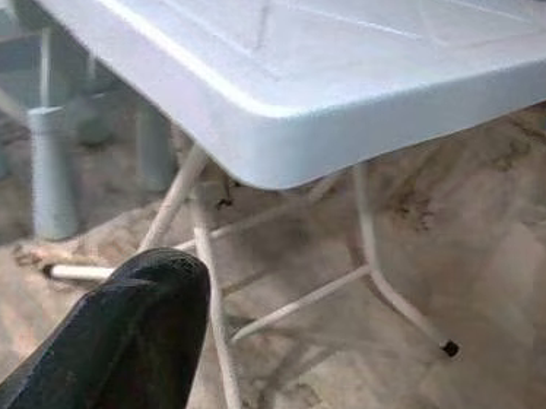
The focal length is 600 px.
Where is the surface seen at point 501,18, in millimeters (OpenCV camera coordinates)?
(195, -160, 499)

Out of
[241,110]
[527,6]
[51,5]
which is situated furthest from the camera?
[527,6]

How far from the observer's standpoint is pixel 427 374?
1088mm

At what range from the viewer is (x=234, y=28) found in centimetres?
39.0

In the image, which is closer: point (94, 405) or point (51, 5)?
point (94, 405)

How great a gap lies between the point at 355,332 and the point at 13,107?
0.73m

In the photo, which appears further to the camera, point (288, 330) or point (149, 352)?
point (288, 330)

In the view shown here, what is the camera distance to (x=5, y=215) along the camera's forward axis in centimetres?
124.5

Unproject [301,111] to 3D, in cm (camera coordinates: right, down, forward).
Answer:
(1.5, -4.7, 30.9)

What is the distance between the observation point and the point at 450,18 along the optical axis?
0.47 meters

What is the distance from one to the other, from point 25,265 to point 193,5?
879mm

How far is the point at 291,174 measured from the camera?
1.071ft

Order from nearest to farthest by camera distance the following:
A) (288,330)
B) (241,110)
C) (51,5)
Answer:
1. (241,110)
2. (51,5)
3. (288,330)

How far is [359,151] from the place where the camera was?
33.9cm

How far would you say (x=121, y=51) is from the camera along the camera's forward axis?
0.41 metres

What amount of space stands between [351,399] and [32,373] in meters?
1.02

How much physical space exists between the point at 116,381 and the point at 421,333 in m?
1.17

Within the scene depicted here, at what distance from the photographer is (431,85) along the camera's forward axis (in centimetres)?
35.6

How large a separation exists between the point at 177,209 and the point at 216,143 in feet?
1.61

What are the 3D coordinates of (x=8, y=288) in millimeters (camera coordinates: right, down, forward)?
(-463, 150, 1109)

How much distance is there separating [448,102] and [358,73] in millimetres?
64

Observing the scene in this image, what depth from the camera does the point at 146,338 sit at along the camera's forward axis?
75mm

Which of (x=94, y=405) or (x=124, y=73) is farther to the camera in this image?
(x=124, y=73)
